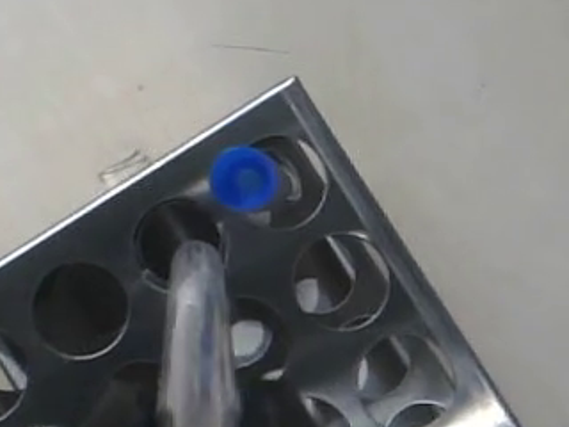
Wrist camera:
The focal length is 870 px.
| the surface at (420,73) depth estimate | 287mm |
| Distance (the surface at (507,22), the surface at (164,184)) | 149mm |
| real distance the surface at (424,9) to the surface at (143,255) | 143mm |
